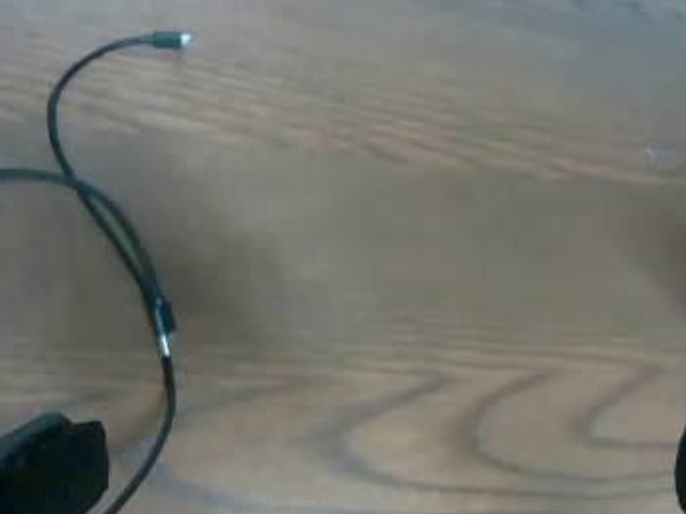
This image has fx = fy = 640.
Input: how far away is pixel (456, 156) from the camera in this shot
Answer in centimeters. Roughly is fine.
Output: 54
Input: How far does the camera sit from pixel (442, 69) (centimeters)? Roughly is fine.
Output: 58
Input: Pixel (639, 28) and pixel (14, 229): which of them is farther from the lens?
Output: pixel (639, 28)
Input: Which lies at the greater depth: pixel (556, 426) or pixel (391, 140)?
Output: pixel (391, 140)
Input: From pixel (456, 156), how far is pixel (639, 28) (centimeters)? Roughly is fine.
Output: 37
